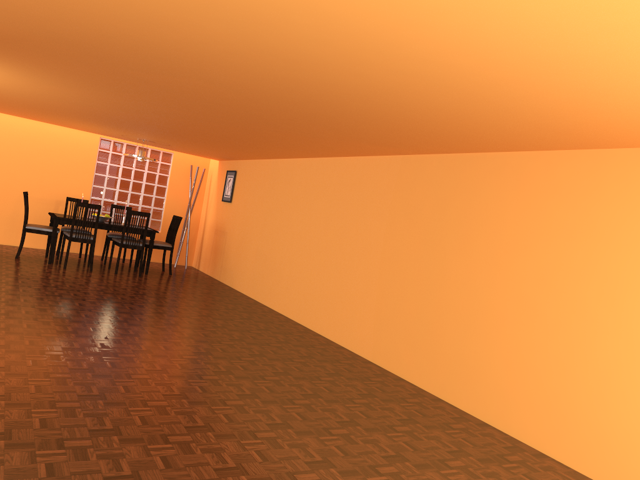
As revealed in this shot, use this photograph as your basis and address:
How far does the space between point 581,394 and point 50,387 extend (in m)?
2.74

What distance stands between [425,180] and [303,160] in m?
2.11

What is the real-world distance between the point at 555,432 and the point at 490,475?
2.06 ft

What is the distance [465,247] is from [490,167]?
560 mm

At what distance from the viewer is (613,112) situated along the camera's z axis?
2.31m

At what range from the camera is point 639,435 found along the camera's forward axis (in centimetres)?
266

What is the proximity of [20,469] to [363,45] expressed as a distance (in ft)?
6.42

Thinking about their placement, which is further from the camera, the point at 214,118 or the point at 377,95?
the point at 214,118

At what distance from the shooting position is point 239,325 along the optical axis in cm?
502

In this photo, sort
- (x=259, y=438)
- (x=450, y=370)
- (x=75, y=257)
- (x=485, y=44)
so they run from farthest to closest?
(x=75, y=257) → (x=450, y=370) → (x=259, y=438) → (x=485, y=44)

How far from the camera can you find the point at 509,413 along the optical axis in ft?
10.9

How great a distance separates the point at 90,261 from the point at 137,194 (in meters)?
1.99

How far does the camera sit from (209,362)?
3.71 m

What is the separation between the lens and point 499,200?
3.61 meters

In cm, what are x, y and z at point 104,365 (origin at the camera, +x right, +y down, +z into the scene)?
(-127, 74, 325)

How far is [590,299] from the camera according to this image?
2.97m

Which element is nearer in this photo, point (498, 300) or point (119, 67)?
point (119, 67)

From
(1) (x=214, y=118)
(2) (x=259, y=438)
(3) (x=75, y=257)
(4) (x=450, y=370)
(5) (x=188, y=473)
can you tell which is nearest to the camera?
(5) (x=188, y=473)

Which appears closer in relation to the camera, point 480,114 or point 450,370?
point 480,114

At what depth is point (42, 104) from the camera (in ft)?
17.8

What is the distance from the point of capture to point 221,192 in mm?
8201

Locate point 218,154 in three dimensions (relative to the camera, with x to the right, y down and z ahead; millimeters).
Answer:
(-1352, -1144, 7376)

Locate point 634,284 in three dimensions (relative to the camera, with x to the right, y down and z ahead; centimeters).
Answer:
(158, 22, 278)
